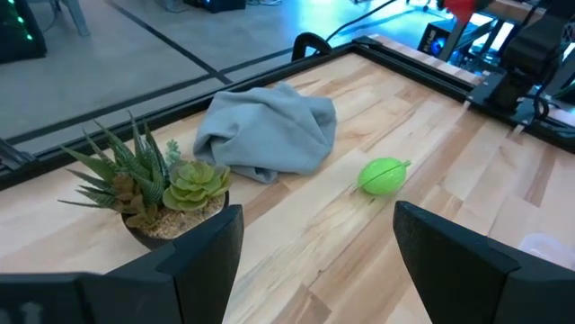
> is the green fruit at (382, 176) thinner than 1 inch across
No.
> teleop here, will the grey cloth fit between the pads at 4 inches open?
No.
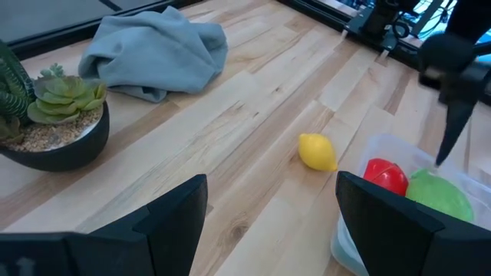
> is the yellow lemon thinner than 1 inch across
No.
